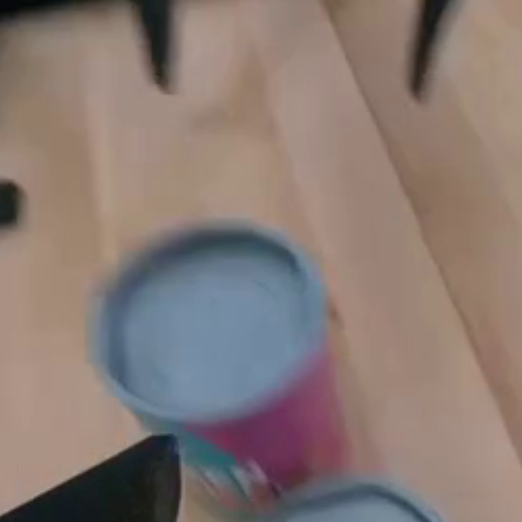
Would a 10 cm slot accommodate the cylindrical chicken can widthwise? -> yep
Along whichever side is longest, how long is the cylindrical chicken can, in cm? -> 9 cm
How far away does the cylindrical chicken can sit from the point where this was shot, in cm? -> 18 cm
